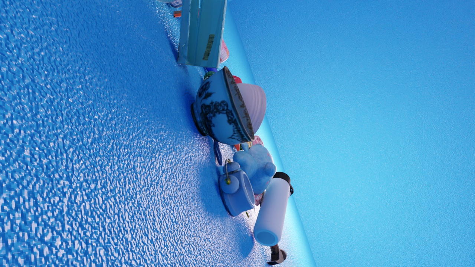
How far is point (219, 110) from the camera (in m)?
0.64
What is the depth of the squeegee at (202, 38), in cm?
93.0
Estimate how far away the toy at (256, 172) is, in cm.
85.0
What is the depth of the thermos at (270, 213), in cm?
90.0
